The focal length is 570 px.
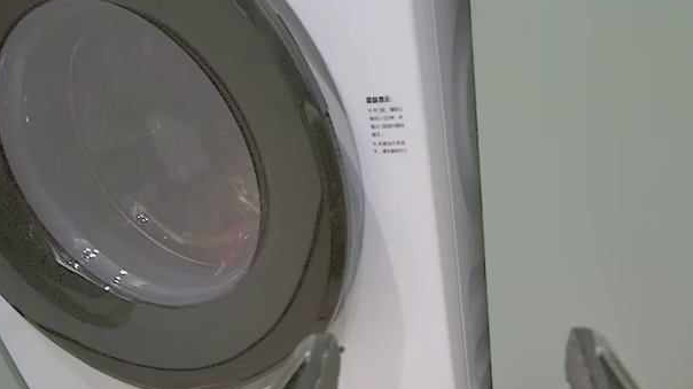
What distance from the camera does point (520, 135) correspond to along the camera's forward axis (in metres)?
0.448

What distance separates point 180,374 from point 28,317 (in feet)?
0.654

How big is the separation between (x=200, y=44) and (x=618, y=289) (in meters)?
0.414

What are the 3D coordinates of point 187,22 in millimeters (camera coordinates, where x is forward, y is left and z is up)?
(497, 125, 137)

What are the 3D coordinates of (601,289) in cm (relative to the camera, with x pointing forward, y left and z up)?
(46.8, -22.8, -8.5)

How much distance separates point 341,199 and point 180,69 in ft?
0.623

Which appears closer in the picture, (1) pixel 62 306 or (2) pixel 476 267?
(2) pixel 476 267

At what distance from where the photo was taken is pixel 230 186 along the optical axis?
0.586 meters

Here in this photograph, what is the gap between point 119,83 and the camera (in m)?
0.587

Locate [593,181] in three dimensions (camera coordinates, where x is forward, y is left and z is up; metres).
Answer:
(0.439, -0.202, 0.011)

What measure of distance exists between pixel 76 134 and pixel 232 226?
0.619ft

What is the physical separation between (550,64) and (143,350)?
0.525m

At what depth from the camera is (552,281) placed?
1.583 ft

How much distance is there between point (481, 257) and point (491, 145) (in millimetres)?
134

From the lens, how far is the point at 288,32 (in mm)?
474

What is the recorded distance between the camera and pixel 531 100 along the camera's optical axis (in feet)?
1.428

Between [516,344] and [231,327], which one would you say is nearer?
[516,344]

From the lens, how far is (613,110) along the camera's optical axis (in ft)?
1.362

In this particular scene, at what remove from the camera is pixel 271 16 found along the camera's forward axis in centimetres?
46.2

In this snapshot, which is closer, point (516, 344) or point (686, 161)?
point (686, 161)

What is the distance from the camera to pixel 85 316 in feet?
2.226

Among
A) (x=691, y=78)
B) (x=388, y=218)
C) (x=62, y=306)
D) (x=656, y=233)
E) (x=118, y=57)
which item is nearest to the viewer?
(x=691, y=78)

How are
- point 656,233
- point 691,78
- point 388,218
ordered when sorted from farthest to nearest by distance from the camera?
point 388,218, point 656,233, point 691,78
